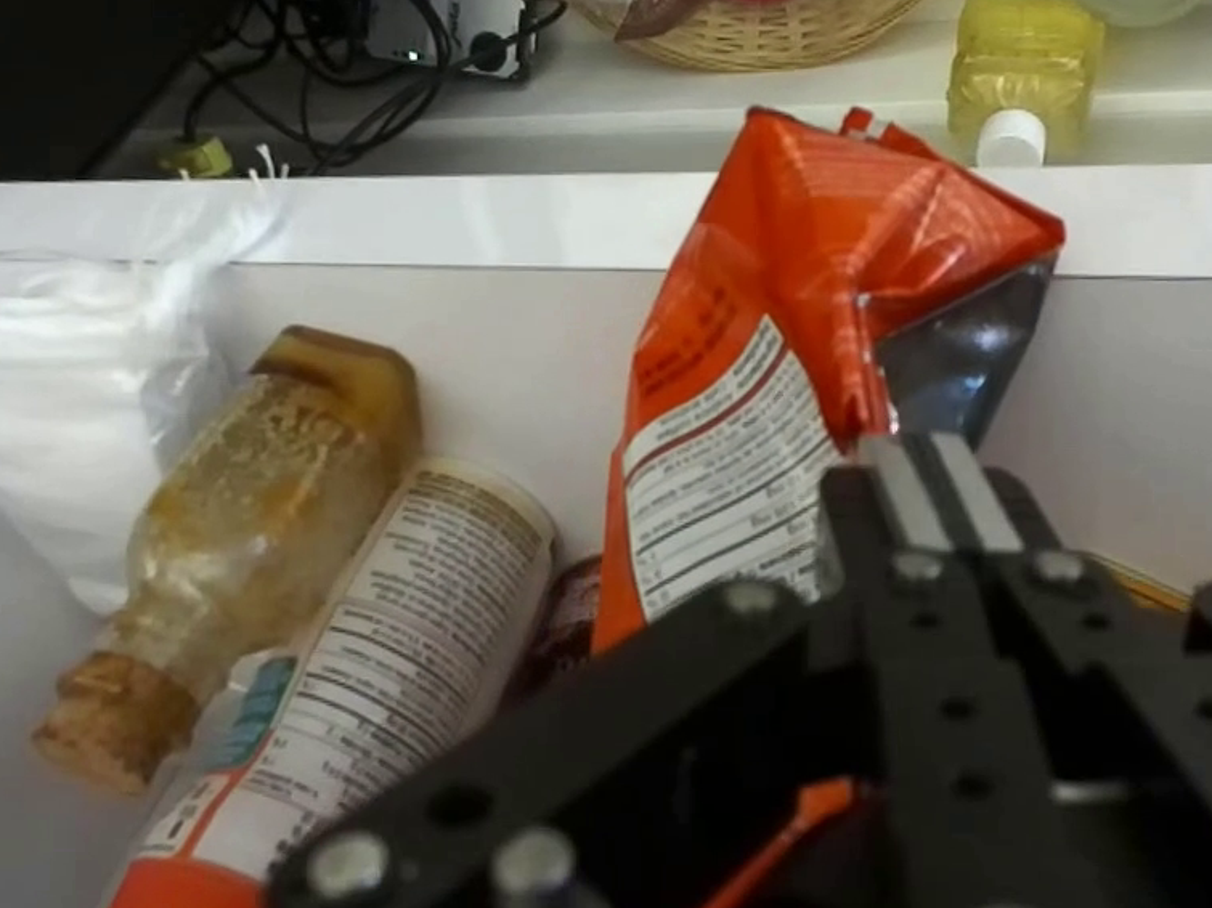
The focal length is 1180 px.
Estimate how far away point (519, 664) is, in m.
0.321
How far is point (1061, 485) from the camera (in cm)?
27.0
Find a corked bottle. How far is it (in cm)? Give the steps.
Location: (267, 504)
Edges: (87, 778), (371, 344)
Apparent size = √((371 - 87)² + (778 - 344)²) = 519 px
Actual size ≈ 11.9 cm
Depth = focal length × actual size / apparent size = 1180 × 11.9 / 519 = 27.1 cm
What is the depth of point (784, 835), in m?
0.124
